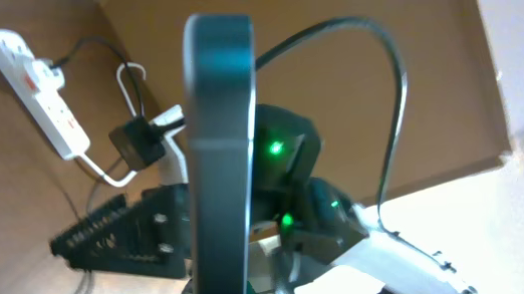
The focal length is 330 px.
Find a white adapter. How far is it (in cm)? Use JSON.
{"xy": [35, 80], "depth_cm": 46.2}
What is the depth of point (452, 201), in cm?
221.2
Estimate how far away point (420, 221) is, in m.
2.286
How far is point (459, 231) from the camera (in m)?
2.275
